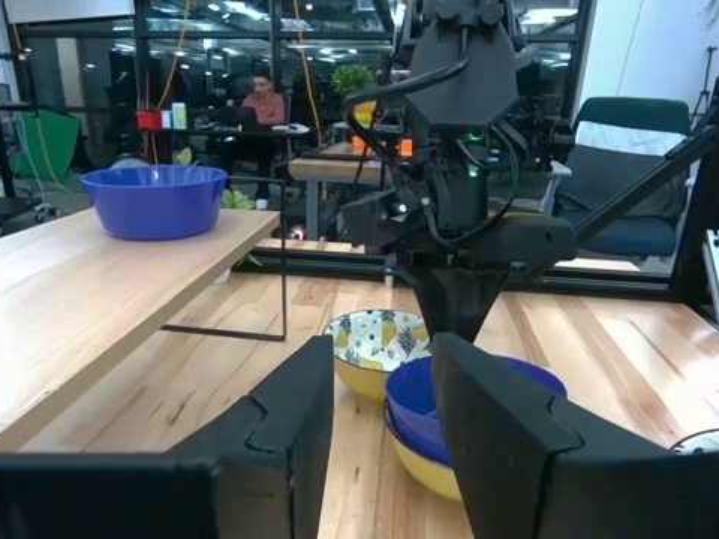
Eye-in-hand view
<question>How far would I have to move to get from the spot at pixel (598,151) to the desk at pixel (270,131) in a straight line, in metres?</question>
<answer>2.182 m</answer>
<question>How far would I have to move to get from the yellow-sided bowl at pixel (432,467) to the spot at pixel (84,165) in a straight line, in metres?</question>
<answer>4.429 m</answer>
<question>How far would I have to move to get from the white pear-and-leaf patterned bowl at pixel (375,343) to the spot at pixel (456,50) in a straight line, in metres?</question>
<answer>0.294 m</answer>
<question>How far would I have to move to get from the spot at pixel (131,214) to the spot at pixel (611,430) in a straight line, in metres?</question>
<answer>0.378 m</answer>
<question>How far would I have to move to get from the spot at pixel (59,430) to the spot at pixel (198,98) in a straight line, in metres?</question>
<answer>3.824 m</answer>
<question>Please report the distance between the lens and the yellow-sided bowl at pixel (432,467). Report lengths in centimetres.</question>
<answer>29.4 cm</answer>
